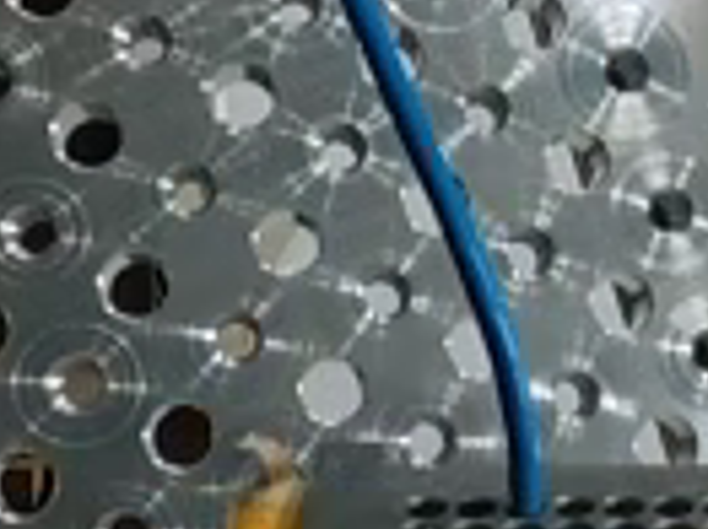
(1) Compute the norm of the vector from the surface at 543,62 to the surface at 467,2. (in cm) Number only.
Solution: 1.3
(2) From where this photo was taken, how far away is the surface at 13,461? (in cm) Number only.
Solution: 20.8
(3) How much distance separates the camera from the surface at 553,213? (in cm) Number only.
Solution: 21.5
